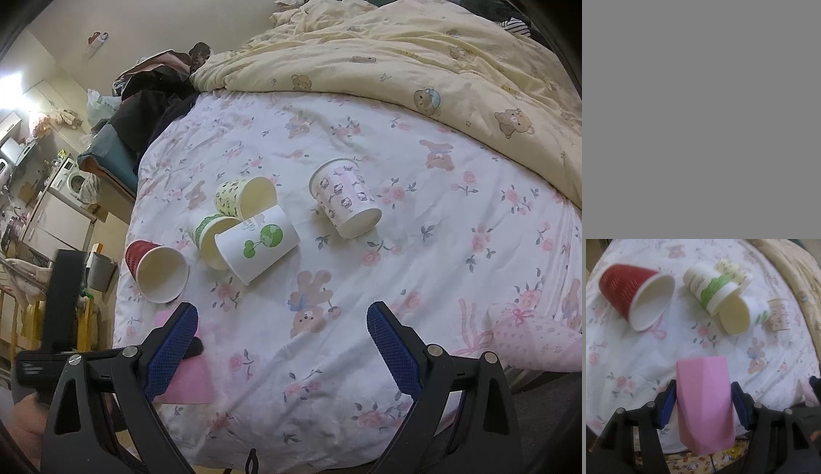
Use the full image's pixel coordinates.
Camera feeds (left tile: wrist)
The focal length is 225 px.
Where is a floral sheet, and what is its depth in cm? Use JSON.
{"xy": [418, 262], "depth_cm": 20.3}
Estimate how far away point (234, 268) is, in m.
0.23
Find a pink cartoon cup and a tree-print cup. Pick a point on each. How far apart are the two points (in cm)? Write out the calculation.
Pink cartoon cup: pixel (345, 204), depth ≈ 21.7 cm
Tree-print cup: pixel (258, 244), depth ≈ 23.4 cm
Difference across the image ≈ 9.7 cm
Depth difference = 23.4 - 21.7 = 1.7 cm
Distance = √(difference across the image² + depth difference²) = √(9.7² + 1.7²) = 9.8 cm
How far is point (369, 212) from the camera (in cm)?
21.5
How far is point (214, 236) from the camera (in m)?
0.26
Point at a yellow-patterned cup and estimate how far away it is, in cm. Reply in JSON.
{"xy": [243, 197], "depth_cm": 27.4}
